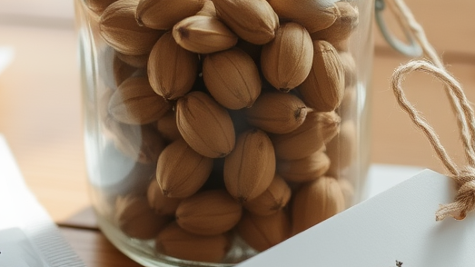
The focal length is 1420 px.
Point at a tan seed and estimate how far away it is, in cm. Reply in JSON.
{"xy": [192, 244], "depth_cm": 40.4}
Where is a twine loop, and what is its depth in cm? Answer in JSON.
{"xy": [468, 128], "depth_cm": 39.6}
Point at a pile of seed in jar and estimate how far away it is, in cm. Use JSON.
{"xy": [226, 103], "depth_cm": 38.1}
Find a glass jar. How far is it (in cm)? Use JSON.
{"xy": [222, 40], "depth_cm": 37.4}
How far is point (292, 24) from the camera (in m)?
0.383
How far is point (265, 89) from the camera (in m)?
0.385
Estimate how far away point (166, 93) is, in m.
0.382
